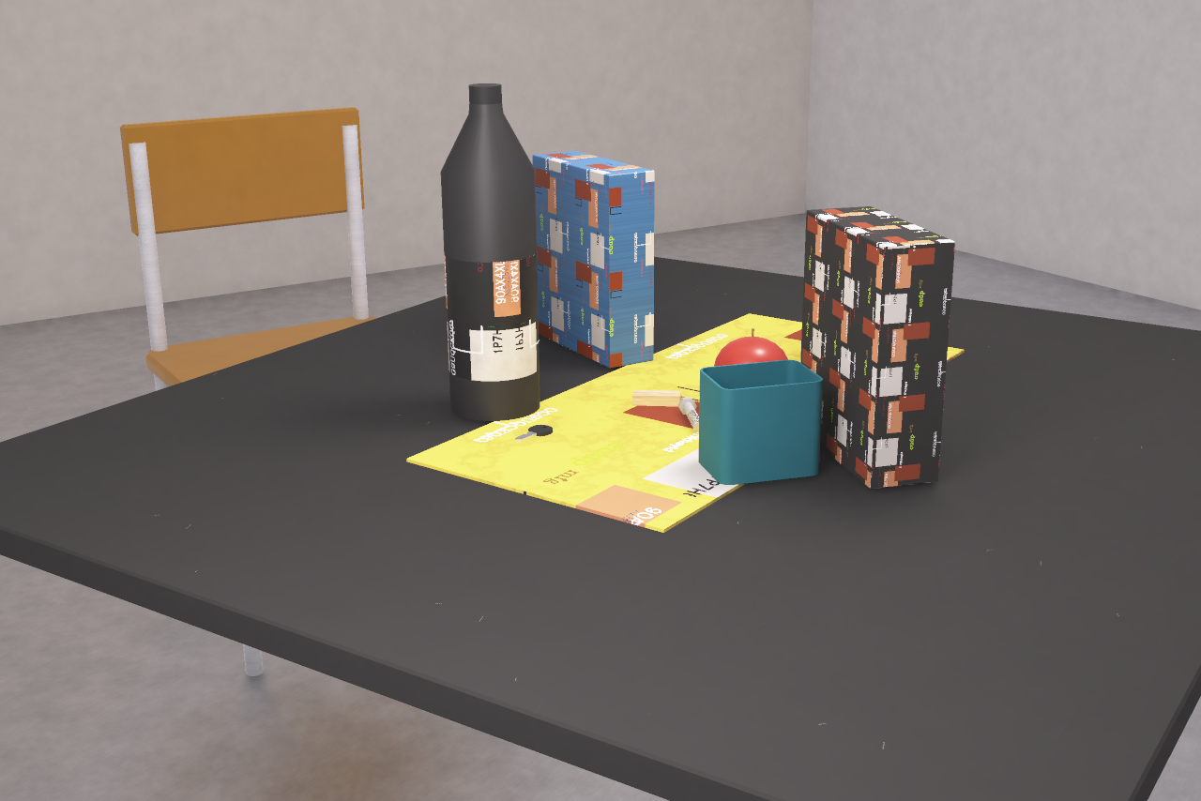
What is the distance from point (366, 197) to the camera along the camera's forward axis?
4.95m

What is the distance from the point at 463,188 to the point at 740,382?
30.8cm

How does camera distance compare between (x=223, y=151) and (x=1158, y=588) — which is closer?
(x=1158, y=588)

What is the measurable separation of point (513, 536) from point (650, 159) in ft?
14.91

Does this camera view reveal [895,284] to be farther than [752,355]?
No

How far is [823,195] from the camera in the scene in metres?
5.90

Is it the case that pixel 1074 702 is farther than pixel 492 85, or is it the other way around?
pixel 492 85

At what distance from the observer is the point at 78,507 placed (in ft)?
3.87

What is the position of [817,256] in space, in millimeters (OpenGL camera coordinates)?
(191, 127, -1259)

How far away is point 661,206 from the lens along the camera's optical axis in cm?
561.9

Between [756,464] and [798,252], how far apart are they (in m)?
4.18

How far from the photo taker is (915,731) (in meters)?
0.84

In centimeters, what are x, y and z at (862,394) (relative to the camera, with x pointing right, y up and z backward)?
(21.9, 0.5, -119.3)

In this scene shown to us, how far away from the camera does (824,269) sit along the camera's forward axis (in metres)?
1.25

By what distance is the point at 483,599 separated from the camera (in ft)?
3.32

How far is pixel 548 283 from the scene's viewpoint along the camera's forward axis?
1.61 meters

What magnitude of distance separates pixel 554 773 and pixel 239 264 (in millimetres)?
3097

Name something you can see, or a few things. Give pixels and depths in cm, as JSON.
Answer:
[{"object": "bin", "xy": [759, 421], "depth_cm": 119.6}]
